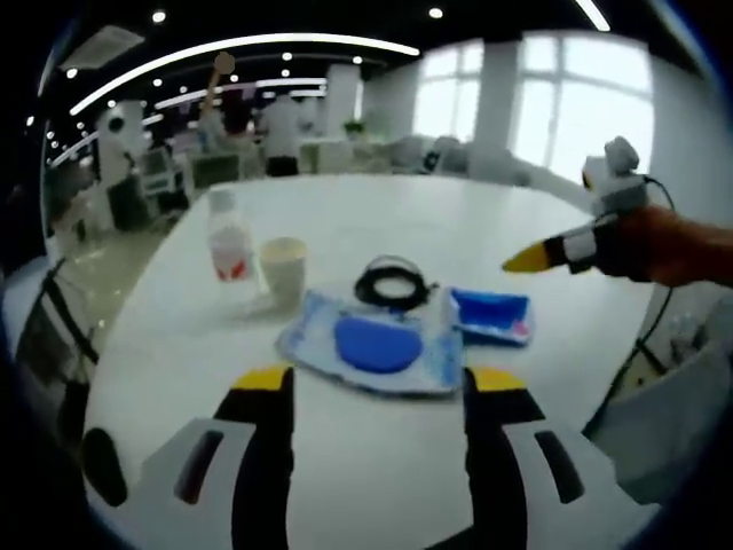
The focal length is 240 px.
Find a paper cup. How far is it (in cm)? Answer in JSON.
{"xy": [283, 267], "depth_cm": 28.5}
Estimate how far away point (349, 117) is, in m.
4.79
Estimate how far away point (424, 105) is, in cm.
361.9
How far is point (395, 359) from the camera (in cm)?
26.1
